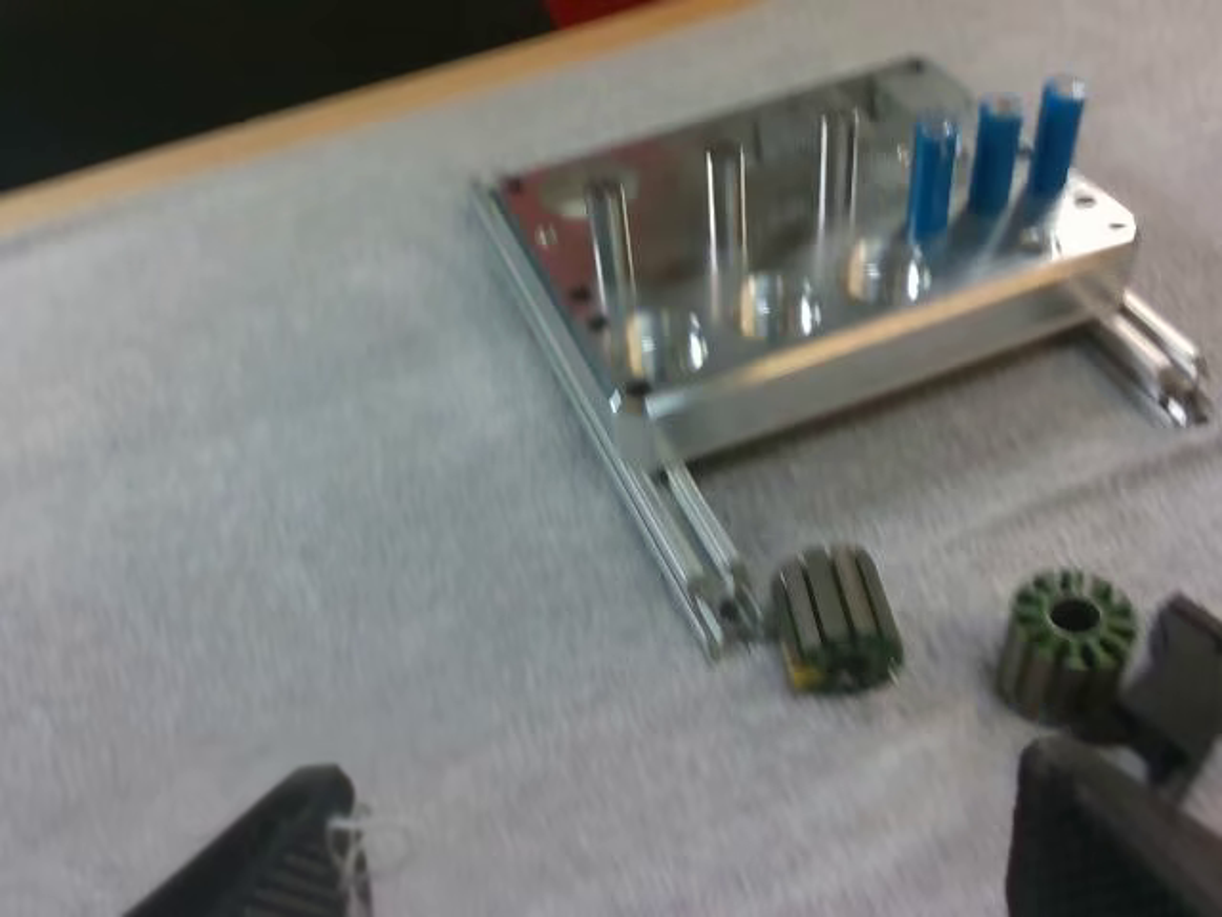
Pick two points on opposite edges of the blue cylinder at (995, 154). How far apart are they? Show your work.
Actual size: about 5.2 cm
Edges: (988, 217), (1003, 93)
Size in the image = sqrt((1003 - 988)^2 + (217 - 93)^2) = 125 px
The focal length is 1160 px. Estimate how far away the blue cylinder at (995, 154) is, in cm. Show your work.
Depth = focal length * actual size / size in the image = 1160 * 5.2 / 125 = 48.3 cm
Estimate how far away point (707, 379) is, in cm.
46.2
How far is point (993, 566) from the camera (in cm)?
45.5
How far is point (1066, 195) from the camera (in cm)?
52.0
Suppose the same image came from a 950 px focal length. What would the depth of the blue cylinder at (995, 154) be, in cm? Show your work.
Depth = focal length * actual size / size in the image = 950 * 5.2 / 125 = 39.5 cm
